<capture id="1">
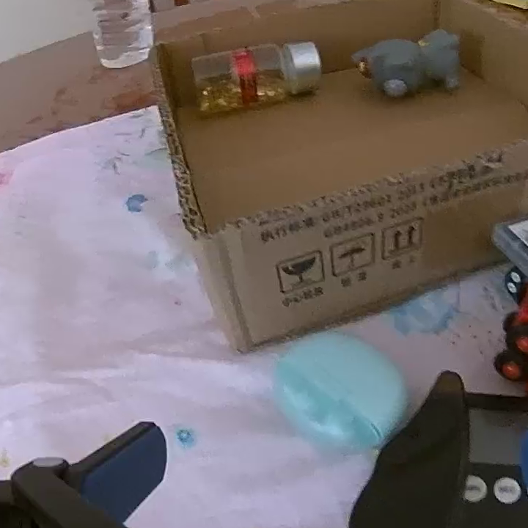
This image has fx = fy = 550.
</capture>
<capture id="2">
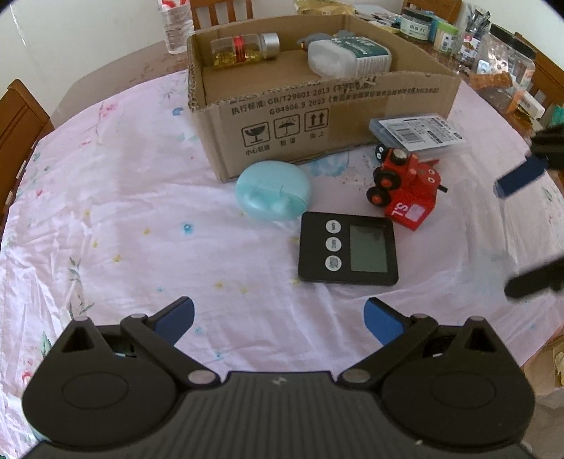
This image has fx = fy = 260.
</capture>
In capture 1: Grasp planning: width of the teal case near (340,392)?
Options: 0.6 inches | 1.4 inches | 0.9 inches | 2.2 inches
2.2 inches
